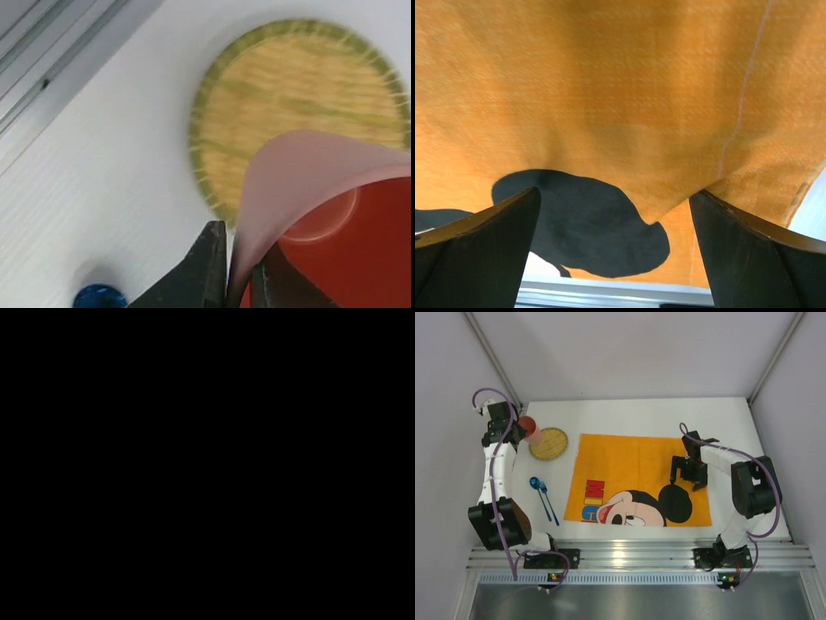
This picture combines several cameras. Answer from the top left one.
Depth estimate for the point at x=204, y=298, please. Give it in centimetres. 8 cm
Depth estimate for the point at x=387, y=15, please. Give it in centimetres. 39 cm
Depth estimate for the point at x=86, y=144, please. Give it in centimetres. 35 cm
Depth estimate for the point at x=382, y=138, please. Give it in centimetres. 37 cm
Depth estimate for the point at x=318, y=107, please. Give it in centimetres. 37 cm
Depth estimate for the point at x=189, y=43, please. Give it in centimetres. 36 cm
